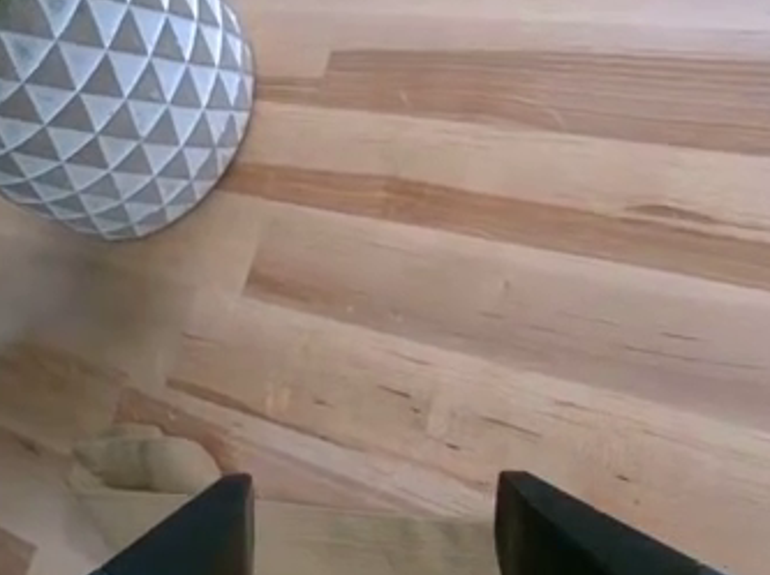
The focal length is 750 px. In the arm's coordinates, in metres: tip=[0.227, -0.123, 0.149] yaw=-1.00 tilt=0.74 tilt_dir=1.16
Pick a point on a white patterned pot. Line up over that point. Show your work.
White patterned pot: at (84, 111)
Where the gripper would land: (566, 534)
Offset right in the image ≈ -0.138 m
Offset up in the image ≈ 0.143 m
Image right, in the arm's axes = (cos(yaw), sin(yaw)) = (cos(-1.00), sin(-1.00)) = (0.540, -0.841)
Image up, in the arm's axes = (-sin(yaw), cos(yaw)) = (0.841, 0.540)
Move = offset right × image right + offset up × image up = -0.138 × (0.540, -0.841) + 0.143 × (0.841, 0.540) = (0.046, 0.193) m
Goal = tip + move = (0.227, -0.123) + (0.046, 0.193) = (0.273, 0.070) m
Distance to move = √(0.046² + 0.193²) = 0.198 m
Lined up before moving (within 0.02 m)? 0.198 ≥ 0.02, so no
